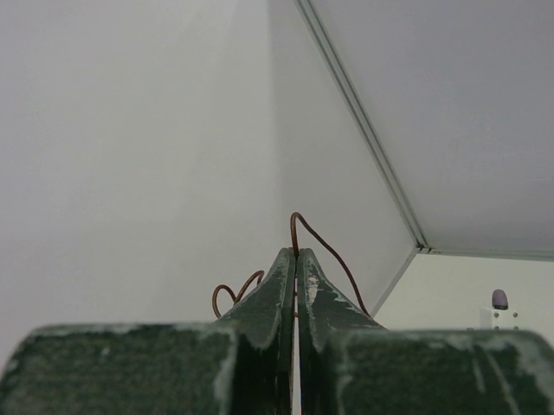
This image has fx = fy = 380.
For the surface at (363, 135) and the surface at (10, 95), which is farther from the camera? Answer: the surface at (363, 135)
Camera distance of the surface at (232, 251)? Answer: about 75.3 cm
Tell me how far into the scene the surface at (184, 83) sits, measured from the camera. Answer: about 71.2 cm
The surface at (312, 126) closer than the surface at (188, 207)? Yes or no? Answer: no
